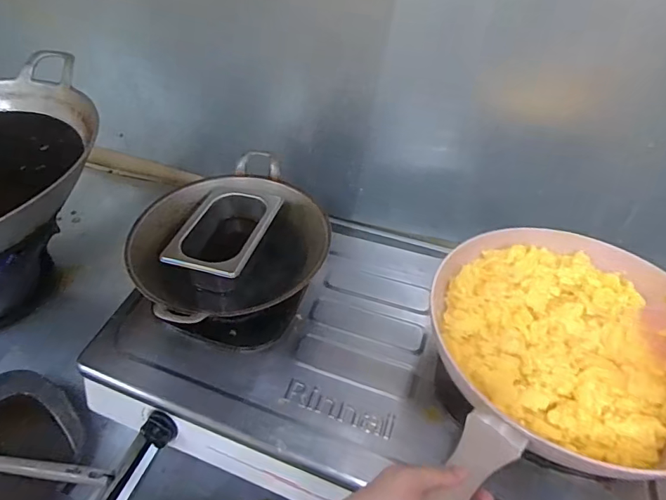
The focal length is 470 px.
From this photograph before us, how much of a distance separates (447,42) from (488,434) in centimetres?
52.5

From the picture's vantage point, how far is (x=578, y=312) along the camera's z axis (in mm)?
593

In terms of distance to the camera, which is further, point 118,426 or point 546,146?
point 546,146

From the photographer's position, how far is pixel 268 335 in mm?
653

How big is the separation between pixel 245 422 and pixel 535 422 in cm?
31.5

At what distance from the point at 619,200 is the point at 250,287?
23.45 inches

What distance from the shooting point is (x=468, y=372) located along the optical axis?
567mm

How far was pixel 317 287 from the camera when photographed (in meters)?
0.724

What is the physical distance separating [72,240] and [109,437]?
1.603ft

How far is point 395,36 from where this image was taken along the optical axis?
700mm

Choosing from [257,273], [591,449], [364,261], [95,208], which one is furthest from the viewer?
[95,208]

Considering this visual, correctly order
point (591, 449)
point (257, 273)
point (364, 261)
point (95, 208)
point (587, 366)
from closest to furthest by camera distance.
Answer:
1. point (591, 449)
2. point (587, 366)
3. point (257, 273)
4. point (364, 261)
5. point (95, 208)

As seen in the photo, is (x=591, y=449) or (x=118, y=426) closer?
(x=591, y=449)

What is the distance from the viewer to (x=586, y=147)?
77.7cm

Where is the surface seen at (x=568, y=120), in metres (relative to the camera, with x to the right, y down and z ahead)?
(0.345, -0.195, 0.755)

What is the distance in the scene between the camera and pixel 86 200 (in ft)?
3.198

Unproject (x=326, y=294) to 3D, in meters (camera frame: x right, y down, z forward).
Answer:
(-0.014, 0.066, 0.720)

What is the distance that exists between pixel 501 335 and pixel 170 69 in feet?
2.541

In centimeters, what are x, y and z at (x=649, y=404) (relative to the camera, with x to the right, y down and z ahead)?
(32.7, 16.1, 56.0)

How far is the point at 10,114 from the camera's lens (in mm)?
777

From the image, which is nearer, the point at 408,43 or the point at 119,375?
the point at 119,375

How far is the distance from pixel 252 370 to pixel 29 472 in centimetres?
30.7

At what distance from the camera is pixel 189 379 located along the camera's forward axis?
604mm
